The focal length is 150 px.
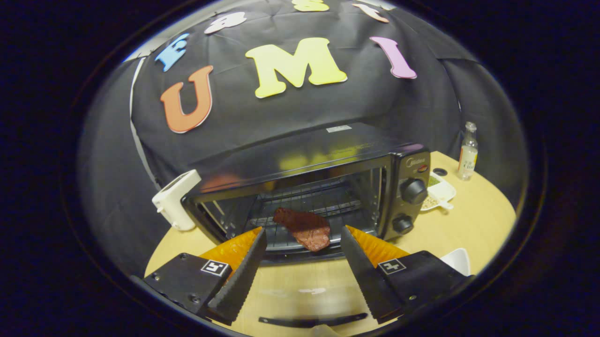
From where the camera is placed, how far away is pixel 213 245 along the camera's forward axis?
288 mm

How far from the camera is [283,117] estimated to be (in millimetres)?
529

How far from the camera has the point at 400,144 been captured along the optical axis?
16.0 centimetres

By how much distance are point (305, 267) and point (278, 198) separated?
21.0cm

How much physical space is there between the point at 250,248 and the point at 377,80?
2.353ft

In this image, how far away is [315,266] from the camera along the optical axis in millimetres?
219

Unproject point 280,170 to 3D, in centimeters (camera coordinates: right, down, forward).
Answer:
(-2.7, -0.2, 17.3)

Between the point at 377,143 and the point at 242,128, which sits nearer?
the point at 377,143

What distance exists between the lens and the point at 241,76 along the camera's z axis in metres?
0.457

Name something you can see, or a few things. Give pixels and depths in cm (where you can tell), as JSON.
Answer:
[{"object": "door handle", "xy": [313, 320]}, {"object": "black toaster oven", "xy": [328, 154], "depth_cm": 18.3}, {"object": "round wooden table", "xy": [478, 220]}, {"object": "small dark cap", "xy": [439, 172]}, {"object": "wire rack", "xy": [309, 201]}, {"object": "white dish", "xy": [458, 260]}]

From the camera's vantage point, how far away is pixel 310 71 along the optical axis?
46.9 cm

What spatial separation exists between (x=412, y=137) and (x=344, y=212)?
0.595 m

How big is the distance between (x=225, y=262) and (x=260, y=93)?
60.3cm

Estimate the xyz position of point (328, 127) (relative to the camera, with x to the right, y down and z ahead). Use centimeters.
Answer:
(9.2, -19.0, 54.3)

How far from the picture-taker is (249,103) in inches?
19.77

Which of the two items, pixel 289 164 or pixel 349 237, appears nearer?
pixel 349 237

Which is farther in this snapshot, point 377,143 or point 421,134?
point 421,134

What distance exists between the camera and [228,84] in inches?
18.16
